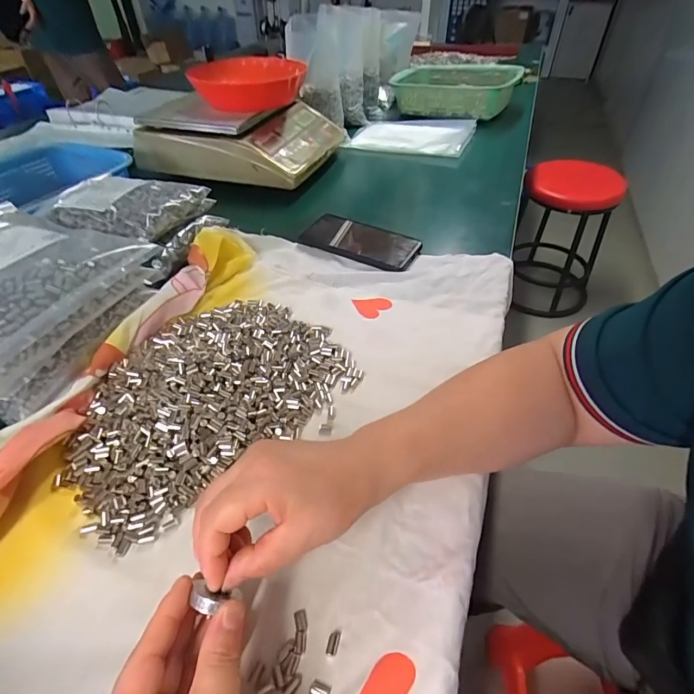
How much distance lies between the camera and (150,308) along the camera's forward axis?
44.7 centimetres

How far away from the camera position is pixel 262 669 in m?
0.244

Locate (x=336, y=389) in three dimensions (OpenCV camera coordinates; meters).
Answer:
(-0.010, 0.040, 0.400)

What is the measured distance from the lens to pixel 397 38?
1.078 meters

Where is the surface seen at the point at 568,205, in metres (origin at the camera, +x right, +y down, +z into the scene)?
(0.710, -0.454, 1.335)

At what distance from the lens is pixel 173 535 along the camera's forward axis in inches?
11.98

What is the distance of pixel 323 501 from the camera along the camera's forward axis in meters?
0.231

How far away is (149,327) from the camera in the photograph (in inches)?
17.71

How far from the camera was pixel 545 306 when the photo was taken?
160.8cm

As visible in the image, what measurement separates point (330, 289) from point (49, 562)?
37.0cm

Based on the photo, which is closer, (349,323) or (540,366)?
(540,366)

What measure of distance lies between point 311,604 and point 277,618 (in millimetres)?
23

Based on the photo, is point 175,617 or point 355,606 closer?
point 175,617

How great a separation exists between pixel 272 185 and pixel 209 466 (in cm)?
53.2

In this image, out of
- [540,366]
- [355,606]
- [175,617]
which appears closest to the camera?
[175,617]

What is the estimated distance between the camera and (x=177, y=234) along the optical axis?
517 millimetres

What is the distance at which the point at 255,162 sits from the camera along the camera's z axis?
68.4 cm

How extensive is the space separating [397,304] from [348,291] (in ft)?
0.216

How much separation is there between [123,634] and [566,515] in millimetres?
412

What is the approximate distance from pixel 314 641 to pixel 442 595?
0.278 ft

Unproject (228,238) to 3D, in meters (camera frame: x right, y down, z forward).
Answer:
(-0.153, -0.141, 0.539)

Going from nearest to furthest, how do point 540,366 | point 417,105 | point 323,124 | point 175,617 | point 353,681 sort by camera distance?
point 175,617 < point 353,681 < point 540,366 < point 323,124 < point 417,105

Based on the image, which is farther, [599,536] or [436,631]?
[599,536]
